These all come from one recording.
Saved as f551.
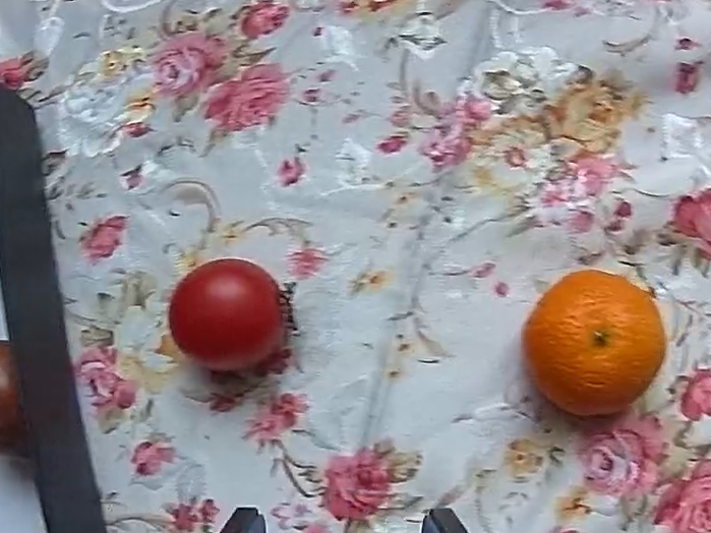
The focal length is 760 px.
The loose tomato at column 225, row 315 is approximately 3.6 cm in width.
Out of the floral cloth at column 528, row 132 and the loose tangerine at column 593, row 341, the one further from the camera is the floral cloth.
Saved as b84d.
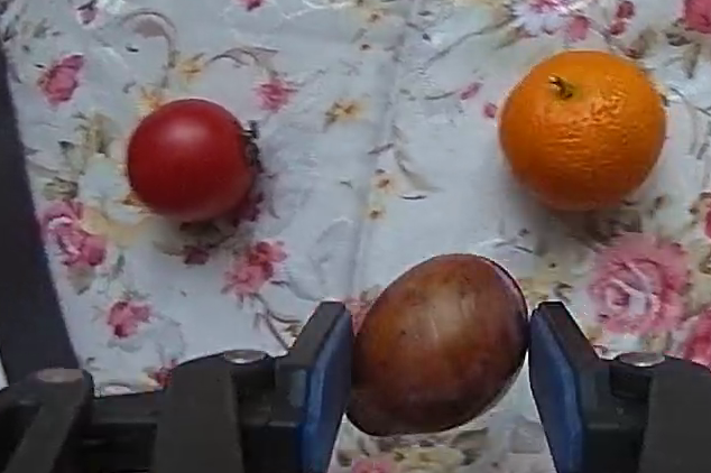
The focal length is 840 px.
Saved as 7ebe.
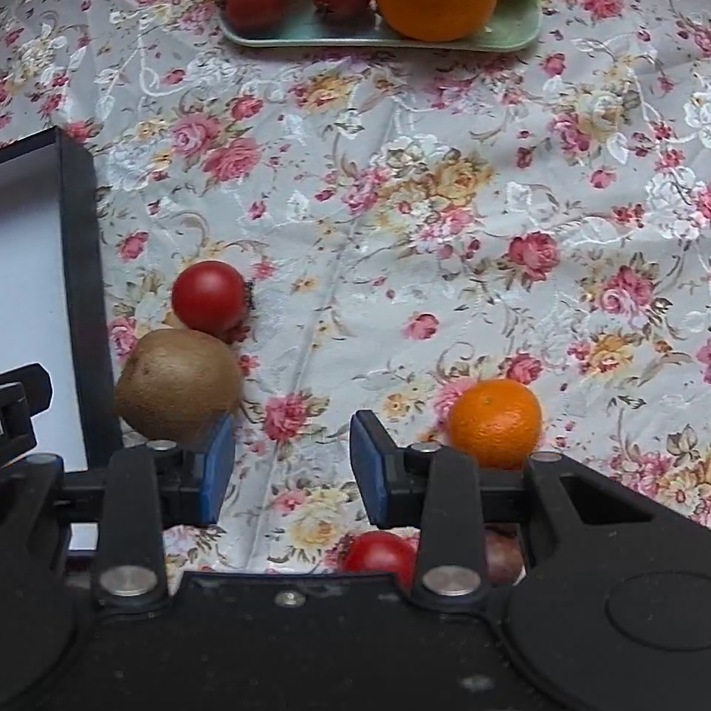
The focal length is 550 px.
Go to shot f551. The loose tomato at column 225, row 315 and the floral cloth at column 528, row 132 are 11.0 cm apart.
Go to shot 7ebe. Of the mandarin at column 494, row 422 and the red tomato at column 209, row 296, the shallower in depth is the mandarin.
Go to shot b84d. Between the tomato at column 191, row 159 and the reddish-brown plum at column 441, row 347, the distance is 11.0 cm.
